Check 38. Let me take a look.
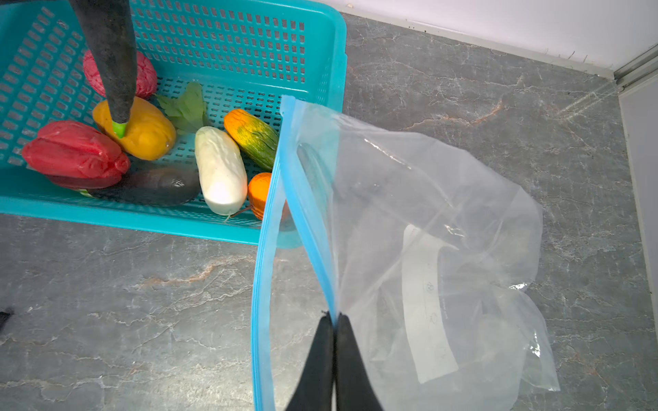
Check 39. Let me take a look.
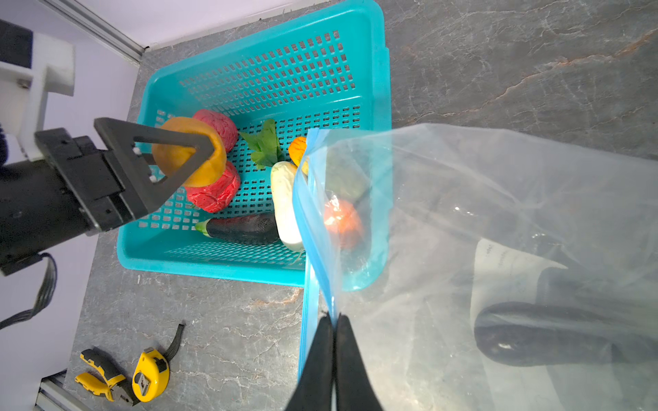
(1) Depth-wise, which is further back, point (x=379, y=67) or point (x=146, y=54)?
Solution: Point (x=146, y=54).
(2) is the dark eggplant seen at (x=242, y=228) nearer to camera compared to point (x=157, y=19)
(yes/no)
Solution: Yes.
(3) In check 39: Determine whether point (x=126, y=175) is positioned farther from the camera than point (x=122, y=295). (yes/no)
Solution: No.
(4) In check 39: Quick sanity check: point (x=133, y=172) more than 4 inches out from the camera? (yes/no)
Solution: Yes.
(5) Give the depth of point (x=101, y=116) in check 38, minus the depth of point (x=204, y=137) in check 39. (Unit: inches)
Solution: 1.8 inches.
